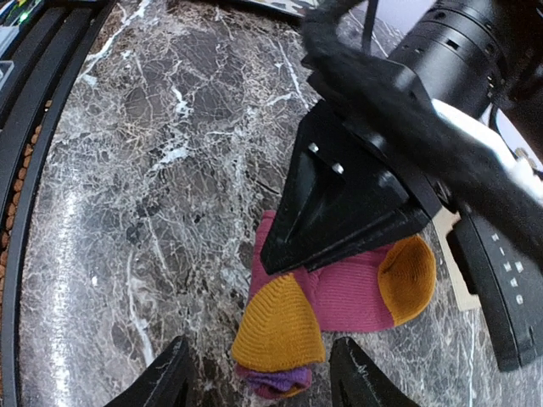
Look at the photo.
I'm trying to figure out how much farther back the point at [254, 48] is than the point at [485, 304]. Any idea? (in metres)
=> 0.199 m, approximately.
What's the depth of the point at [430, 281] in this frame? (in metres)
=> I'd say 0.175 m.
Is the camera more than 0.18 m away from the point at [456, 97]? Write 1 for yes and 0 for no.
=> 0
